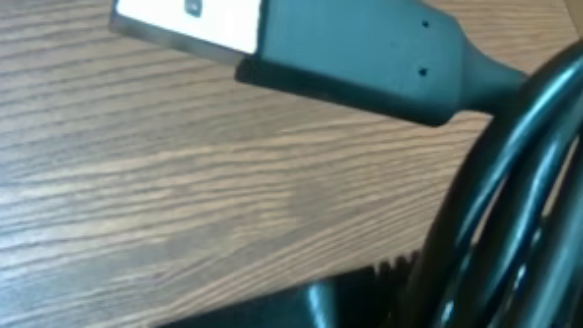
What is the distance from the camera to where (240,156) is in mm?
462

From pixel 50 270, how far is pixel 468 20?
0.484 meters

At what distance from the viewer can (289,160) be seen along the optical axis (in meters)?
0.483

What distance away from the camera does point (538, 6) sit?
2.527ft

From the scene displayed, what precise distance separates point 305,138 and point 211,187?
9.1 cm

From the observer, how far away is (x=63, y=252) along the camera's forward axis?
0.381 metres

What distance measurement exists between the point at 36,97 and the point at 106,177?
5.9 centimetres

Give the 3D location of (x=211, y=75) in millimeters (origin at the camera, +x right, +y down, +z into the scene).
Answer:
(-53, -62, 471)

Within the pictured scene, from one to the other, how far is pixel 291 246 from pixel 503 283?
383 millimetres

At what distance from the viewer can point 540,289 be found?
0.244 feet

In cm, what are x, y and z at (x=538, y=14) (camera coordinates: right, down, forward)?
(31.0, -18.9, 76.3)

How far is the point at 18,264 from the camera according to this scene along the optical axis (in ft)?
1.207

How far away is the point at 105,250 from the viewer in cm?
39.3

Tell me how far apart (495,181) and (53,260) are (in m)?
0.336

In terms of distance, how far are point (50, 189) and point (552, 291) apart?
354 mm

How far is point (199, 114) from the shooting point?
0.456m

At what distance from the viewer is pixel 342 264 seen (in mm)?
477

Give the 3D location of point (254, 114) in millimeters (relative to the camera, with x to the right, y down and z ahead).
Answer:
(-24, -36, 480)

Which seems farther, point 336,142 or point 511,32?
point 511,32
